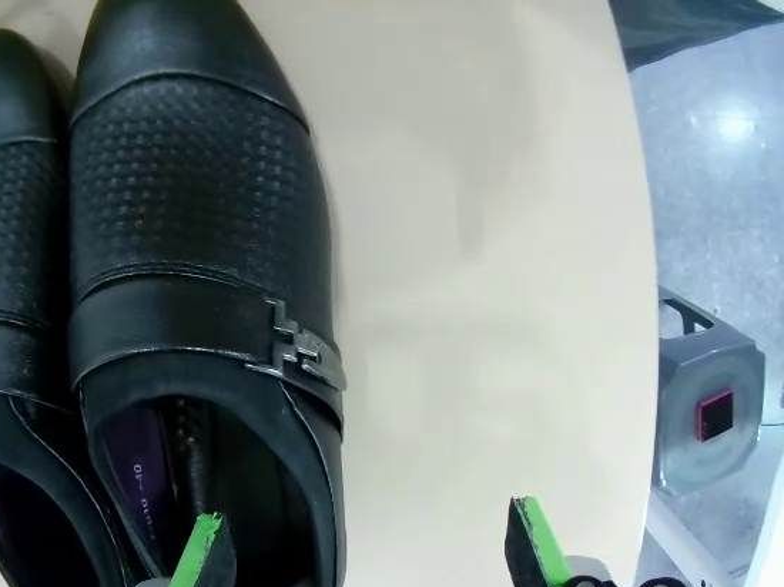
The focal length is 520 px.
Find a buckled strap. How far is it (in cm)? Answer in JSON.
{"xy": [143, 314], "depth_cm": 12.5}
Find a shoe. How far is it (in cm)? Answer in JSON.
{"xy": [205, 359], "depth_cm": 12.4}
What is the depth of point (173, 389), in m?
0.119
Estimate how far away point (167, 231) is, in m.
0.138
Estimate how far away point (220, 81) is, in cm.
15.1
